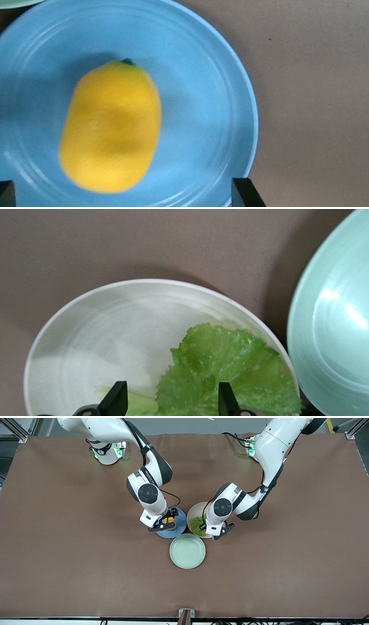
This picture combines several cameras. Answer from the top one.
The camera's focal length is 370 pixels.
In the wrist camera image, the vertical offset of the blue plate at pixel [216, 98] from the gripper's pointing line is seventeen millimetres up.
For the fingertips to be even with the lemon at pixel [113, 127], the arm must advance fifty-five millimetres.
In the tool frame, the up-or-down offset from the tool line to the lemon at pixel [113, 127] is nine millimetres up.
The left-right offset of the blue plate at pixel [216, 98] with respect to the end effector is sixty millimetres to the right.
